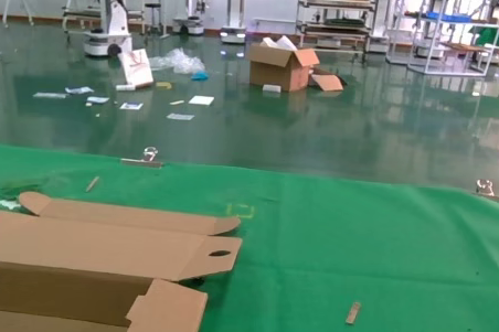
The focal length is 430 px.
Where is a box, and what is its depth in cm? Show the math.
Location: (279, 67)
Edge pixels: (251, 66), (309, 71)
Size in the image = √((309 − 251)² + (71 − 66)²) = 58 px
Physical size ≈ 55.8 cm
Distance from the camera = focal length × physical size / size in the image = 430 × 55.8 / 58 = 413.7 cm
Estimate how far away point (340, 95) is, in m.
4.05
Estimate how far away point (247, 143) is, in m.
2.94
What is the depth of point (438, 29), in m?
4.87
